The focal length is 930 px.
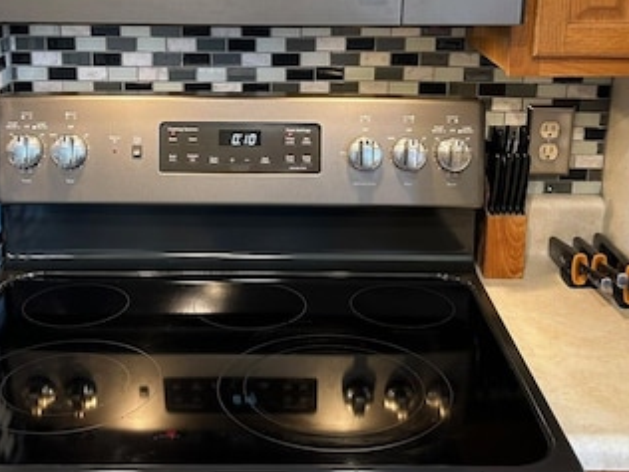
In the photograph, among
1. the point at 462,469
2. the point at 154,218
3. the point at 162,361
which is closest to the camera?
the point at 462,469

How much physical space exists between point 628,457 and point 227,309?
0.65 meters

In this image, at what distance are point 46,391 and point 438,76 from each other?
82 cm

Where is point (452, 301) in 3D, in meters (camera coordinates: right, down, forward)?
(0.23, 0.11, 1.58)

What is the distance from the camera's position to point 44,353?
1.40 m

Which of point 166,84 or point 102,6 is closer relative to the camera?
point 102,6

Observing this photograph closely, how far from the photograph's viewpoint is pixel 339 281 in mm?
1629

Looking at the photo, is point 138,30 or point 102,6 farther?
point 138,30

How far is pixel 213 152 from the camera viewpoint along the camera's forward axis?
1.55 metres

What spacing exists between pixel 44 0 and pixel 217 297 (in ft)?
1.93

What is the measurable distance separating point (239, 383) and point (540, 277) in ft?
2.01

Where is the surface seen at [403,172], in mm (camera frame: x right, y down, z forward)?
(149, -109, 1568)

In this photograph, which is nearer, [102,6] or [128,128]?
[102,6]

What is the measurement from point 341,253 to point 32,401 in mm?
610

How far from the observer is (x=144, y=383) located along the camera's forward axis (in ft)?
4.32

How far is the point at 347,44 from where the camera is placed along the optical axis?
1.58 metres

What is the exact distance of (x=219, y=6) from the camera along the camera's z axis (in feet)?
4.01

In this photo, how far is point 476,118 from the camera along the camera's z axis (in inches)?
61.3

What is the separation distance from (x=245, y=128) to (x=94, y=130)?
25 centimetres

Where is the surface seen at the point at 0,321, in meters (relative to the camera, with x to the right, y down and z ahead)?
(-0.50, 0.14, 1.48)

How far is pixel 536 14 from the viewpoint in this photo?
1274 mm

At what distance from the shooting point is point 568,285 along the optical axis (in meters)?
1.61

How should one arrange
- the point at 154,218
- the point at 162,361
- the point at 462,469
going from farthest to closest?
1. the point at 154,218
2. the point at 162,361
3. the point at 462,469
